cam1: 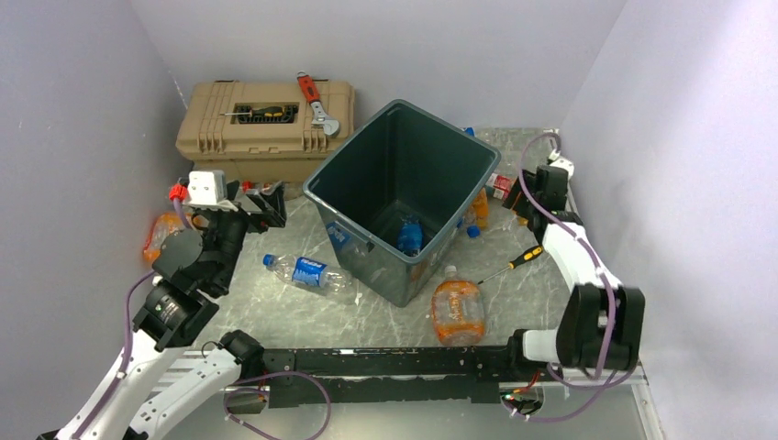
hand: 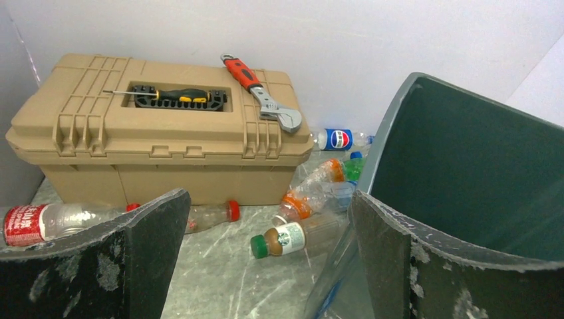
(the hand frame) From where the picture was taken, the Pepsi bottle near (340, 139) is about 30 in away.
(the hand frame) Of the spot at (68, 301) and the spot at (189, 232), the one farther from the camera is the spot at (189, 232).
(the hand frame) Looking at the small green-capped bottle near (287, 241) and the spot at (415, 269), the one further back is the small green-capped bottle near (287, 241).
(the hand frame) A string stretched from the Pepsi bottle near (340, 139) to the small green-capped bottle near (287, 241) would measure 14 in.
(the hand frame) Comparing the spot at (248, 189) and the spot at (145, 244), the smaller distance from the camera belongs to the spot at (145, 244).
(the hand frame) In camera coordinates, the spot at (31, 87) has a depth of 22 in.
